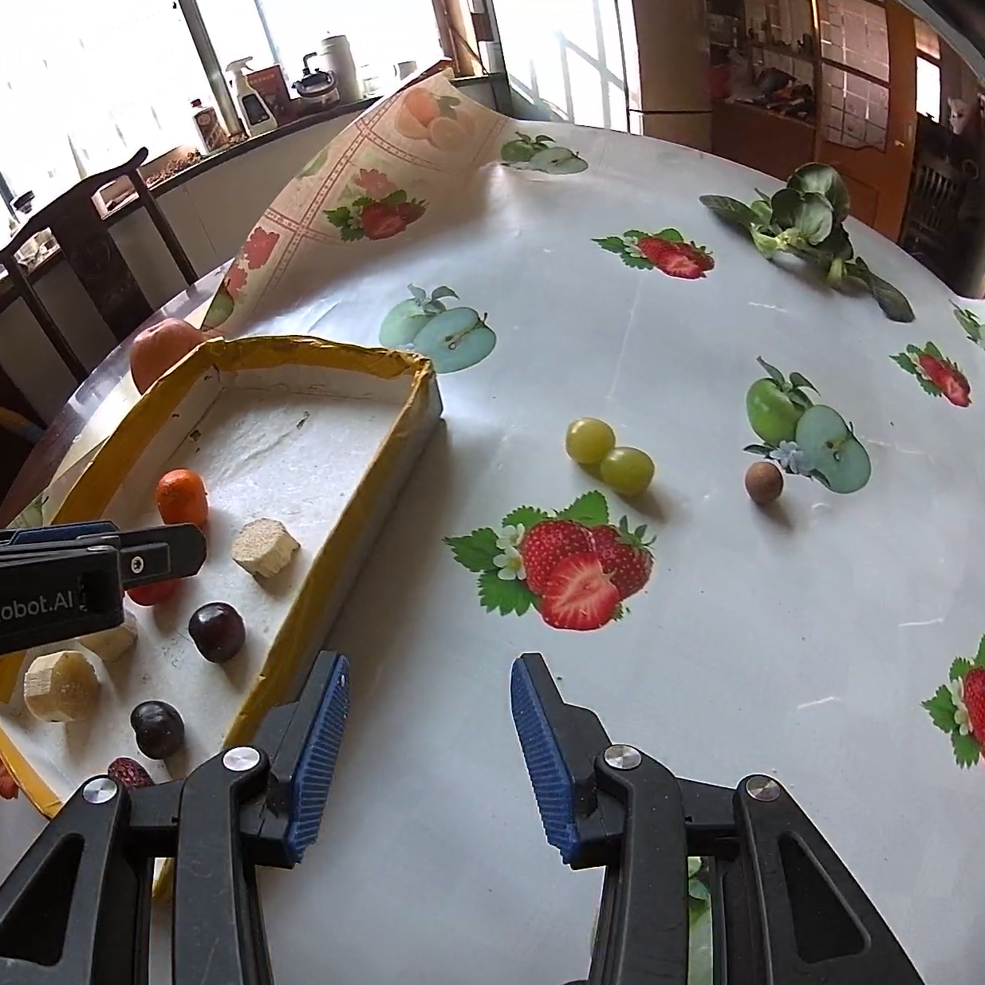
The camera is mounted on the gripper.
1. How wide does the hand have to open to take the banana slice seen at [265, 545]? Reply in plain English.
Somewhere near 2.9 cm.
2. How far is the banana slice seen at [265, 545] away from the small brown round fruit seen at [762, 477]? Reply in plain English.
It comes to 24.8 cm.
